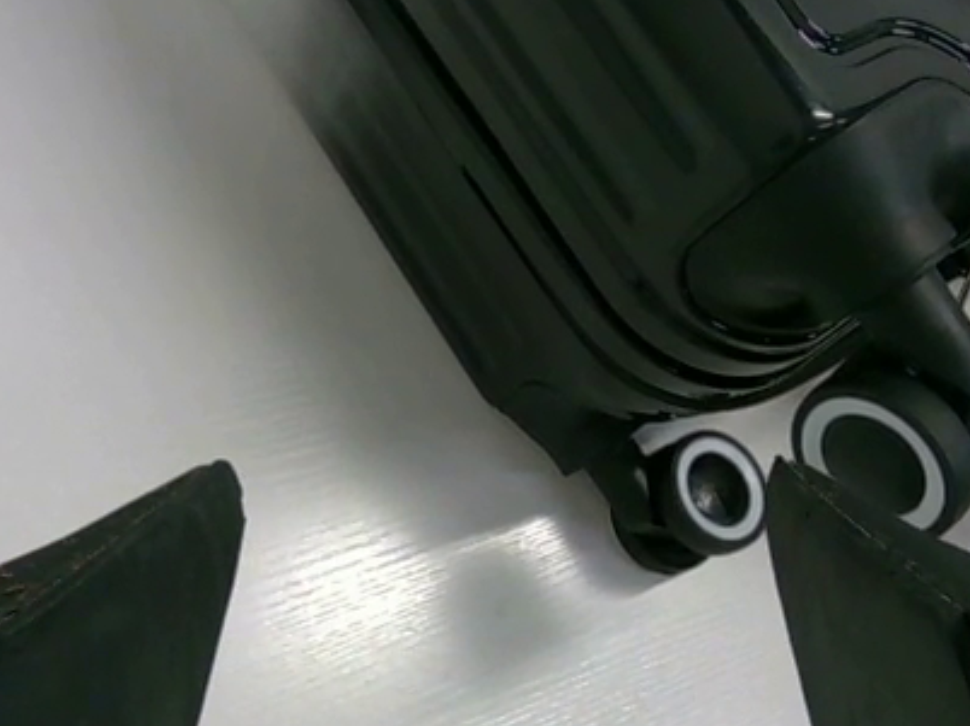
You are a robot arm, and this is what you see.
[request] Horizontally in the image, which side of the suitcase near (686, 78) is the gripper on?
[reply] Left
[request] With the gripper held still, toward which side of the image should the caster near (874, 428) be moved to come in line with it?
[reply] Left
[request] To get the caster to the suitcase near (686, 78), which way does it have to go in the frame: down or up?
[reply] Up
